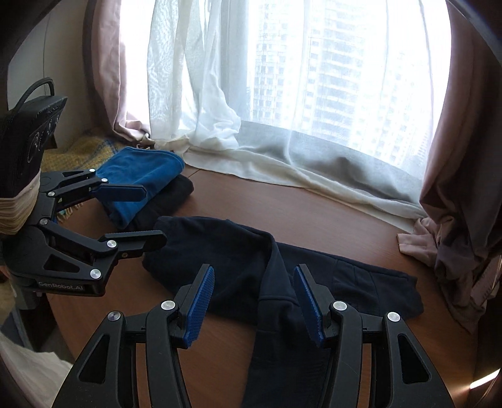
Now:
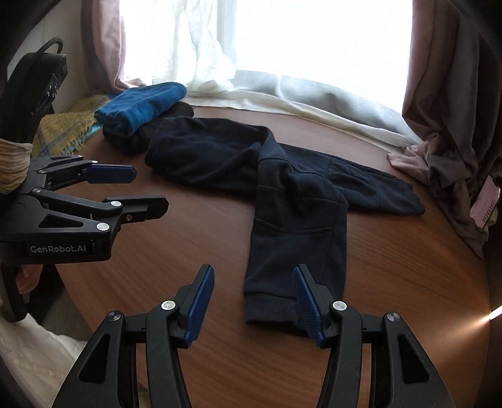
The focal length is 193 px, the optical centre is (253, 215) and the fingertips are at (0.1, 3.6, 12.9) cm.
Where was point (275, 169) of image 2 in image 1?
[276, 311]
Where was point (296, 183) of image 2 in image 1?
[294, 325]
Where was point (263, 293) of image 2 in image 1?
out of view
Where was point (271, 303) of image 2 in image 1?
out of view
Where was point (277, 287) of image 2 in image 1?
out of view
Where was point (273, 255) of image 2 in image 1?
[267, 386]
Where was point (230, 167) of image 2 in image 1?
[228, 295]
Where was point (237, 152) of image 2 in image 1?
[236, 271]
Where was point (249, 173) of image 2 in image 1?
[249, 300]
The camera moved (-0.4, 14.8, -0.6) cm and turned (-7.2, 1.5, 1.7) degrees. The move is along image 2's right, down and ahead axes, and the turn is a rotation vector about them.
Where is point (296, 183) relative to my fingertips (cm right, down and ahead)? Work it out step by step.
In image 1: (294, 325)
Lens distortion: too large to triangulate
Depth ≈ 23.1 cm
Right of the camera ≈ 5.3 cm
Down from the camera ≈ -3.9 cm
Offset = (right, down, depth) − fingertips = (5.3, -3.9, 23.1) − (0.1, 3.6, 12.9) = (5.2, -7.5, 10.2) cm
Between the fingers? no
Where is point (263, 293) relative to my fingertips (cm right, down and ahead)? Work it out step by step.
In image 1: out of view, so can't triangulate
Depth ≈ 17.2 cm
Right of the camera ≈ 0.9 cm
Down from the camera ≈ 7.4 cm
Offset = (right, down, depth) − fingertips = (0.9, 7.4, 17.2) − (0.1, 3.6, 12.9) = (0.8, 3.8, 4.3) cm
Between the fingers? no
